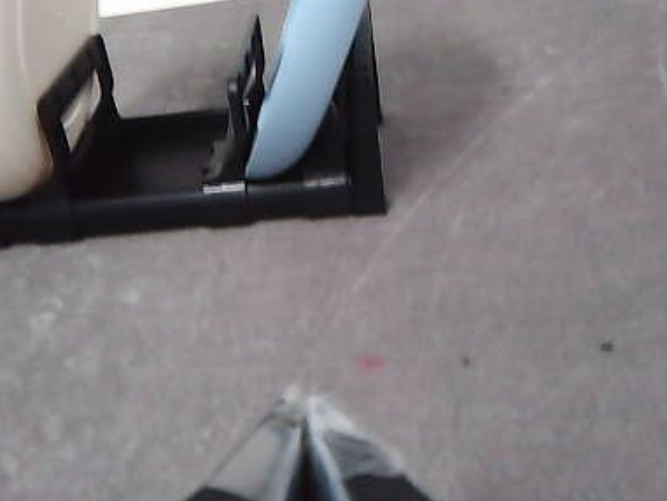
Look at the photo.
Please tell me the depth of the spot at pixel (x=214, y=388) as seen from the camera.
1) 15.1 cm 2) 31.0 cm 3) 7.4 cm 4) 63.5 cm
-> 2
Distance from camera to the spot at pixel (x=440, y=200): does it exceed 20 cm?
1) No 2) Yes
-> 2
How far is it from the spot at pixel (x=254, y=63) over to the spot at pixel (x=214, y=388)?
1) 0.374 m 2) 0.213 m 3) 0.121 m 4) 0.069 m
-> 2
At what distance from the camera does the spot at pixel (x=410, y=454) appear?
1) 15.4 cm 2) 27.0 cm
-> 2
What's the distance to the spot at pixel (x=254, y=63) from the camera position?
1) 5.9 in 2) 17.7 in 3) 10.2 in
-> 2
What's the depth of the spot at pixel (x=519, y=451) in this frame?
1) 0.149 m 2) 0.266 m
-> 2
